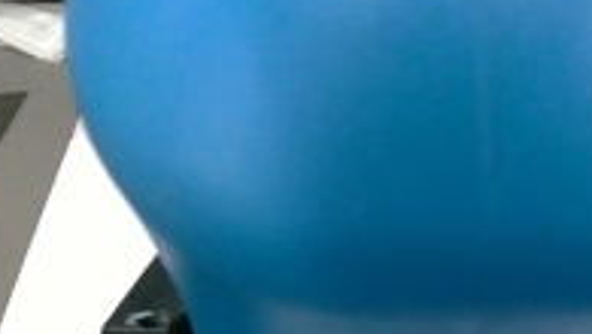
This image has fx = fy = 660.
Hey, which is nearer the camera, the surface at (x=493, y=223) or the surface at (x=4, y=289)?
Comparing how far the surface at (x=493, y=223) and the surface at (x=4, y=289) are from the camera, the nearer is the surface at (x=493, y=223).

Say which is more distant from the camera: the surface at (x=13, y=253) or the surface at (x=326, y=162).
Of the surface at (x=13, y=253) and the surface at (x=326, y=162), the one with the larger depth is the surface at (x=13, y=253).

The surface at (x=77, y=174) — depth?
The camera sees the surface at (x=77, y=174) at a depth of 312mm.

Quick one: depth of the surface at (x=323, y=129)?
From where the picture was taken, the surface at (x=323, y=129) is about 42mm away.

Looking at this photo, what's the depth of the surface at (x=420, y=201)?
Relative to the camera, the surface at (x=420, y=201) sits at a depth of 42mm.

